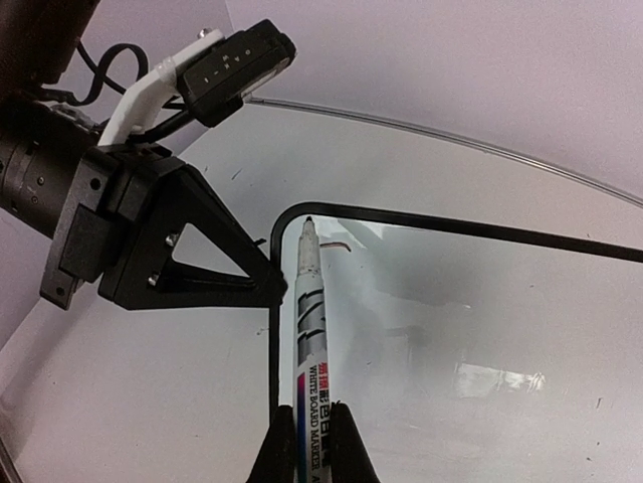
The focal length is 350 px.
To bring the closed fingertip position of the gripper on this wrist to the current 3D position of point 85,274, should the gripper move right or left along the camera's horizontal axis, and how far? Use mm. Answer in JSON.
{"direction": "left", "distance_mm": 89}

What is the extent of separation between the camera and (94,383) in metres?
0.315

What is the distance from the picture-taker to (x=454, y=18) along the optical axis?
37.5cm

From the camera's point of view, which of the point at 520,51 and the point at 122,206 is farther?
the point at 520,51

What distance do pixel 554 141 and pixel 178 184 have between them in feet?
1.688

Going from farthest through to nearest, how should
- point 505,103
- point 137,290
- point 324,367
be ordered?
point 505,103
point 137,290
point 324,367

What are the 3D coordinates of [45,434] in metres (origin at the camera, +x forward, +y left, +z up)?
(0.275, 0.313, -0.223)

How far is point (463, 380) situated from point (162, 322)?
0.317 meters

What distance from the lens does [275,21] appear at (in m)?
0.532

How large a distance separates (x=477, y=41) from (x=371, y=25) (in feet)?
0.533

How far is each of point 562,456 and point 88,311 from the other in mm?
506

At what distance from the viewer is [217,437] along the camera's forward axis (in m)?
0.269

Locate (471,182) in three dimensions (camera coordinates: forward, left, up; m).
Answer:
(0.417, -0.205, 0.078)

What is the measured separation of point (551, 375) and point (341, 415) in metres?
0.133

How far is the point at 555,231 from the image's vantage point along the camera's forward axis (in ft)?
1.138

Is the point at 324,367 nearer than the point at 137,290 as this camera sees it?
Yes

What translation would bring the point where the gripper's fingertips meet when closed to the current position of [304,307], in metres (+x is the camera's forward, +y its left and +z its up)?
(0.010, 0.005, 0.031)

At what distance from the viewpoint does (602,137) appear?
0.359 m

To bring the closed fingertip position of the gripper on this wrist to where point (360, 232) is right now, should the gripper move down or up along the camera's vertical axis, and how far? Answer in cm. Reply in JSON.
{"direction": "up", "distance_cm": 5.6}

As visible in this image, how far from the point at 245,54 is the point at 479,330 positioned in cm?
16.4

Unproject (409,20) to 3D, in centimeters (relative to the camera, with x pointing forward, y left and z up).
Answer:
(41.3, -13.6, 31.6)

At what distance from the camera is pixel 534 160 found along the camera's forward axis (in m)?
0.443

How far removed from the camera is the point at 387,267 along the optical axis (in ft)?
0.521

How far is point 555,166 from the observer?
430mm

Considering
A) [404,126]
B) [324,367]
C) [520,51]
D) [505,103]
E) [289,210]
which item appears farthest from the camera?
[404,126]

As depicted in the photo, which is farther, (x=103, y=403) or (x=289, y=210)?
(x=103, y=403)

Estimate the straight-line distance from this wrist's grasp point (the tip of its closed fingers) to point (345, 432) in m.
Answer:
0.022
